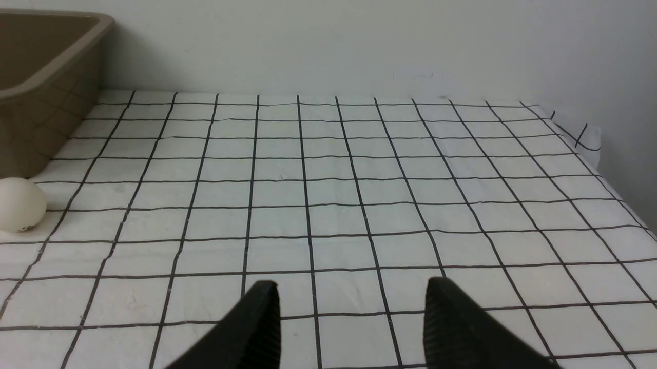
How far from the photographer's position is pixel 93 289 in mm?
310

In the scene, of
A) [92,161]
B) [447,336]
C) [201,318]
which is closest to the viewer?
[447,336]

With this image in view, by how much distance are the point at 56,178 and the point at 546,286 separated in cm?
41.1

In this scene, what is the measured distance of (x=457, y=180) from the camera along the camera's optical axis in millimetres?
446

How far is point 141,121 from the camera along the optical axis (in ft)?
1.66

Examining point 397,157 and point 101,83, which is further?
point 101,83

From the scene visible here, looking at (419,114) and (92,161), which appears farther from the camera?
(419,114)

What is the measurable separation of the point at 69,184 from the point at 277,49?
272 millimetres

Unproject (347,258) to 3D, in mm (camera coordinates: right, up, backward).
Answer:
(7, -49, -348)

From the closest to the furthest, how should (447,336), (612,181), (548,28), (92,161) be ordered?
(447,336)
(92,161)
(548,28)
(612,181)

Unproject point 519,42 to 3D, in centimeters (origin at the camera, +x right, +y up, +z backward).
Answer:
(21.8, 18.2, -56.3)

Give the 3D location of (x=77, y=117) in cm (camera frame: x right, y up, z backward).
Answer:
(-27.0, 7.8, -48.5)

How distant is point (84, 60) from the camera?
469 millimetres

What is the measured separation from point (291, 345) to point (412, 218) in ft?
0.52

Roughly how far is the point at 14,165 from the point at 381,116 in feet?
1.20

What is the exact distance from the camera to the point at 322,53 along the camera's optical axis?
1.824 ft

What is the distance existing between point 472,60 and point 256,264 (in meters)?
0.39

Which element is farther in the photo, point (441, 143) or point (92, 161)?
point (441, 143)

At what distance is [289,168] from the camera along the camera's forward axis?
1.465 feet

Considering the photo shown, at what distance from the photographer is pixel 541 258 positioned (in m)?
0.36

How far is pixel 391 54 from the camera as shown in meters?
0.56

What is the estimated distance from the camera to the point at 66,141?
46.3cm

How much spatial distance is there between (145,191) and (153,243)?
73mm
